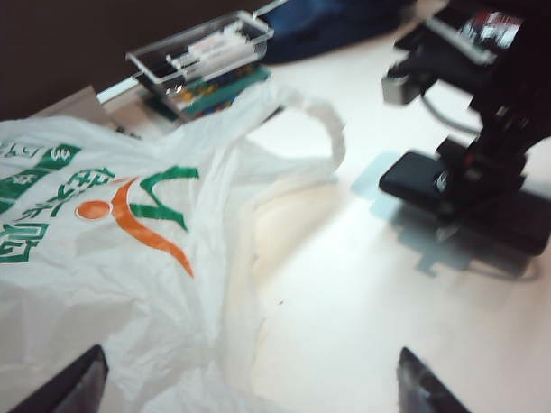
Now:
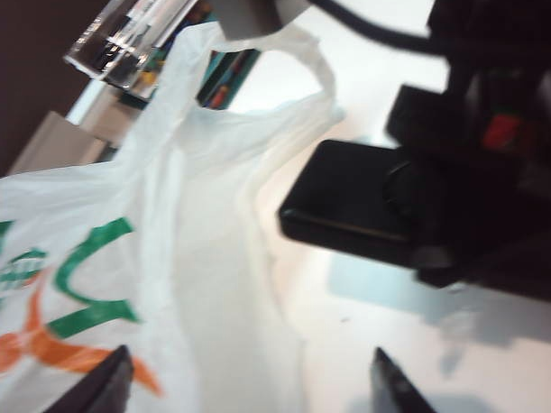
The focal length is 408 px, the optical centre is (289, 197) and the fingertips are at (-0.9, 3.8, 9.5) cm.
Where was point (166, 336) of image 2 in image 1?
[204, 246]
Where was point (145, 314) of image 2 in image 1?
[191, 228]
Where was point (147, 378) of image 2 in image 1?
[185, 263]
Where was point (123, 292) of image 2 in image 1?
[182, 209]
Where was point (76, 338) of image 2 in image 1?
[144, 220]
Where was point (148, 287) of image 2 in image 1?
[199, 214]
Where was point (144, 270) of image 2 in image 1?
[199, 204]
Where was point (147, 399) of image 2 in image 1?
[184, 274]
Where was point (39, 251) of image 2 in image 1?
[108, 171]
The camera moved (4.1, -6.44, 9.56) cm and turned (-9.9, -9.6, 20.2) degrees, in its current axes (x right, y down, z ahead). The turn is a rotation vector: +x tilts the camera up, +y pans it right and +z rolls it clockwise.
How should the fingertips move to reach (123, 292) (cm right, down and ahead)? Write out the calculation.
In image 1: (182, 209)
Lens distortion: small
Without the rotation = (182, 209) rotated by (9.9, 9.6, -20.2) degrees = (249, 164)
Disparity in y = 164 - 292 = -128 px
Pixels from centre = 164 - 197 = -33 px
Depth = (focal length * move down - pixels from centre * move ahead) / disparity = (408 * (-6.44) - (-33) * 9.56) / (-128) = (-2627.52 - (-315.48)) / (-128) = -2312.04 / (-128) = 18.1 cm
Right of the camera = (x - centre x) * depth / focal length = (123 - 289) * 18.1 / 408 = -7.4 cm
Down from the camera = (y - centre y) * depth / focal length = (292 - 197) * 18.1 / 408 = 4.2 cm
Offset = (right, down, depth) - fingertips = (-7.4, 4.2, 18.1) - (-0.9, 3.8, 9.5) = (-6.5, 0.4, 8.6) cm
Between the fingers? no
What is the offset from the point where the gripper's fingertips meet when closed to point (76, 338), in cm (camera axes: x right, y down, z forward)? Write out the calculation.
In image 1: (144, 220)
Lens distortion: small
Without the rotation = (144, 220) rotated by (9.9, 9.6, -20.2) degrees = (220, 186)
Disparity in y = 186 - 338 = -152 px
Pixels from centre = 186 - 197 = -11 px
Depth = (focal length * move down - pixels from centre * move ahead) / disparity = (408 * (-6.44) - (-11) * 9.56) / (-152) = (-2627.52 - (-105.16)) / (-152) = -2522.36 / (-152) = 16.6 cm
Right of the camera = (x - centre x) * depth / focal length = (76 - 289) * 16.6 / 408 = -8.7 cm
Down from the camera = (y - centre y) * depth / focal length = (338 - 197) * 16.6 / 408 = 5.7 cm
Offset = (right, down, depth) - fingertips = (-8.7, 5.7, 16.6) - (-0.9, 3.8, 9.5) = (-7.8, 1.9, 7.1) cm
Between the fingers? no
